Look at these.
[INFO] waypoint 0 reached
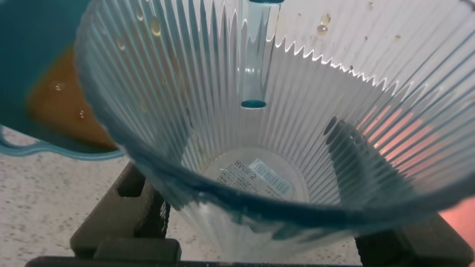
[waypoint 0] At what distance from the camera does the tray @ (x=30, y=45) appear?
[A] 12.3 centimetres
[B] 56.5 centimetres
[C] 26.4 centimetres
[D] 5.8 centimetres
C
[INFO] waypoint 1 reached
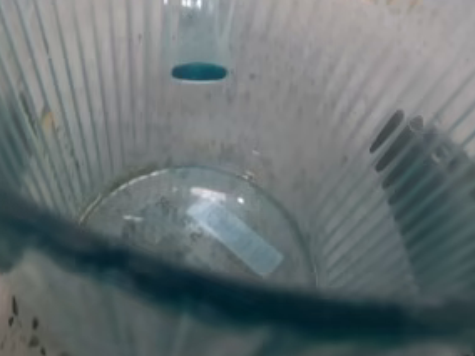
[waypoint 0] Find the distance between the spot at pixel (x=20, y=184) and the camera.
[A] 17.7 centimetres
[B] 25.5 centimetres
B
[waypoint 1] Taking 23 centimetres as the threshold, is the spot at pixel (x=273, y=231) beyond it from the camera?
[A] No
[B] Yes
A
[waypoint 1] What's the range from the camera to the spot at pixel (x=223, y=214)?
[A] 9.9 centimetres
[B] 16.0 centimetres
B
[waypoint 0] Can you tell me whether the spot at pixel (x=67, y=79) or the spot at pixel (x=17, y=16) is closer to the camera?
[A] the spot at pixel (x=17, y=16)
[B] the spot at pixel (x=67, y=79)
A
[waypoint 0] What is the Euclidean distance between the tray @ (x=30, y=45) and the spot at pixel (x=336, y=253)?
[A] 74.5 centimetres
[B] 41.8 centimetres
B
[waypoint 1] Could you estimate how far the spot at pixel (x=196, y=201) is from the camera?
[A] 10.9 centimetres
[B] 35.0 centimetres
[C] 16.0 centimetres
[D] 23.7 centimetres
C
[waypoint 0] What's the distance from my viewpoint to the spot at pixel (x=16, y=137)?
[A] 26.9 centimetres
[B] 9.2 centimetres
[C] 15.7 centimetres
A
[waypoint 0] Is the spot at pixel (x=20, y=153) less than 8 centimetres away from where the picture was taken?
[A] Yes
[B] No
B
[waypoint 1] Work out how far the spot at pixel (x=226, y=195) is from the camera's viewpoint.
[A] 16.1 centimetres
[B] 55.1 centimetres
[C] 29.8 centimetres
A
